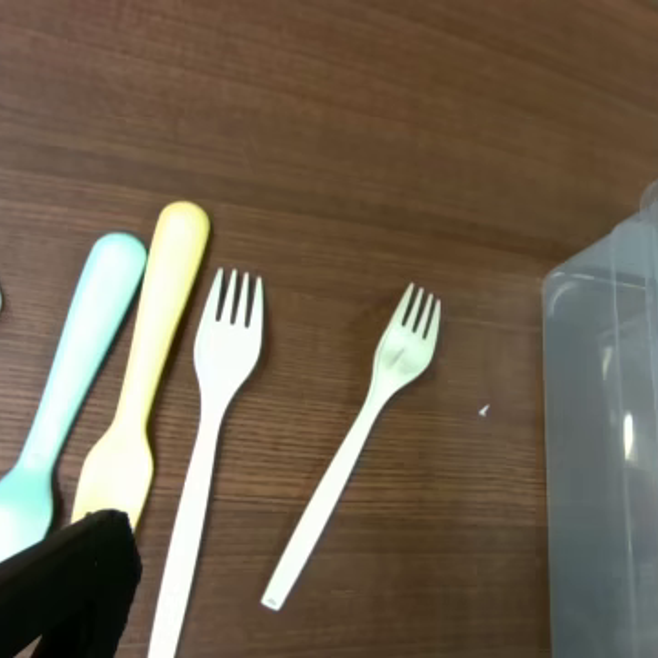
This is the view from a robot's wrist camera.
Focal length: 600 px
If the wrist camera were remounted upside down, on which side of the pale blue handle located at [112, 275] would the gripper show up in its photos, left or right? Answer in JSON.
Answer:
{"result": "left"}
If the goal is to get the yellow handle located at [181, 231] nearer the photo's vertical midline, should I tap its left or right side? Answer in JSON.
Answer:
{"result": "left"}
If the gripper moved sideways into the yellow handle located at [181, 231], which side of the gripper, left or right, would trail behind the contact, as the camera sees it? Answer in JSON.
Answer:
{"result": "right"}
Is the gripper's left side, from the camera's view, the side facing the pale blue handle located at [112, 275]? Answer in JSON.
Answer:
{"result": "yes"}
